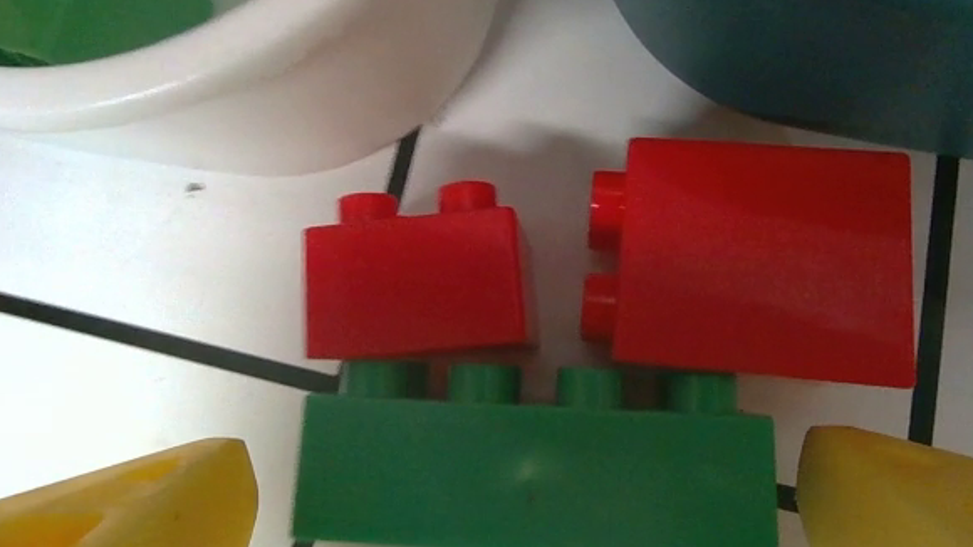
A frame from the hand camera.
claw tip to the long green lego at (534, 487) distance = 0.3 in.
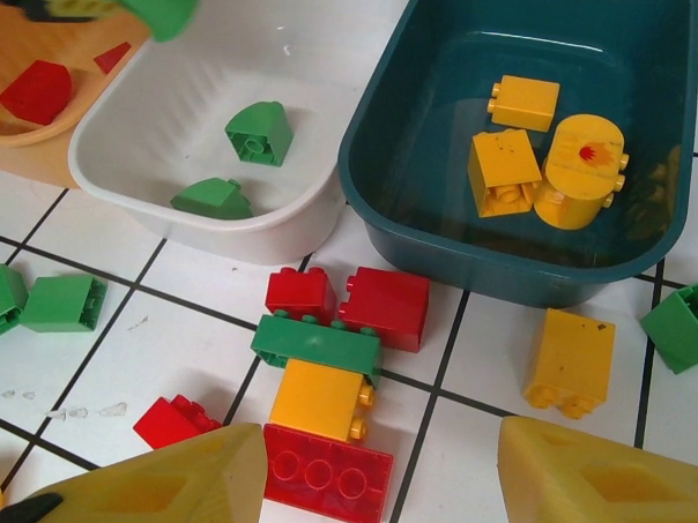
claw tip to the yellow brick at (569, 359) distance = 5.8 in.
